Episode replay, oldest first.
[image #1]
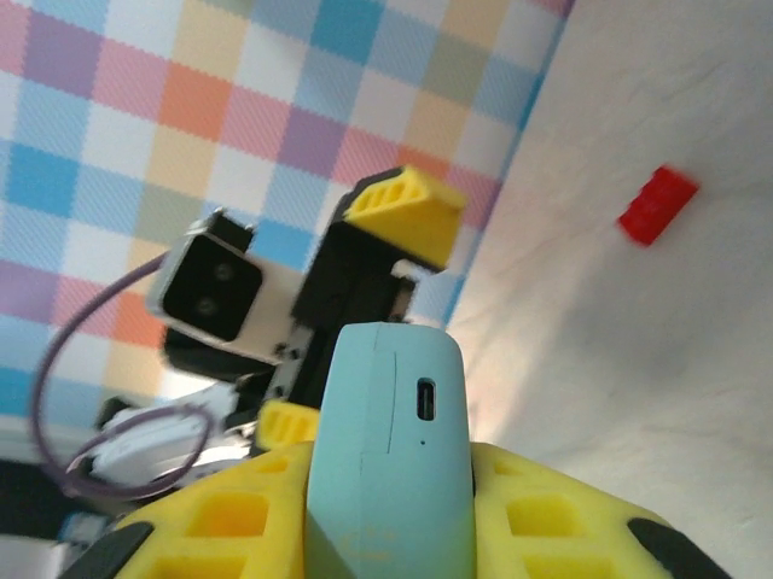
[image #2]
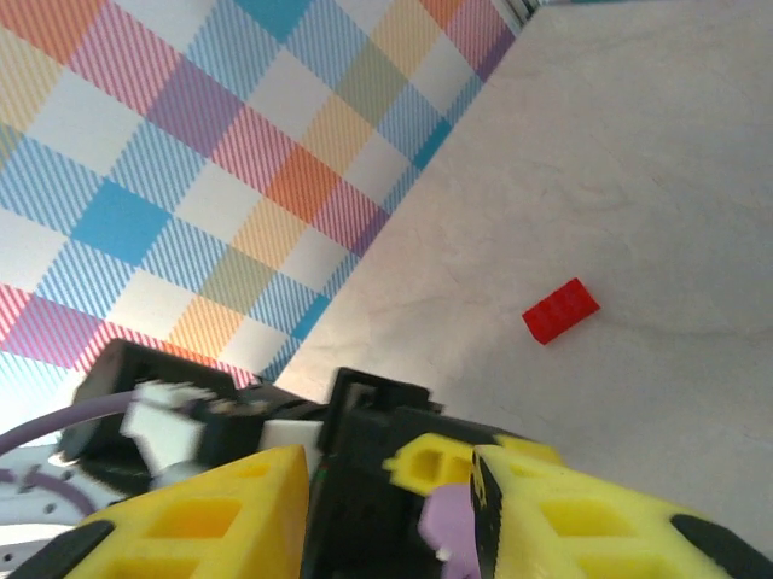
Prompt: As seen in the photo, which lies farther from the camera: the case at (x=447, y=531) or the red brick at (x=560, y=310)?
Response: red brick

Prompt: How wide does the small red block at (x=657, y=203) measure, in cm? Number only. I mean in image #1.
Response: 3.6

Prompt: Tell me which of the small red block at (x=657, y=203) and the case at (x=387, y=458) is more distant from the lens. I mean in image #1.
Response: small red block

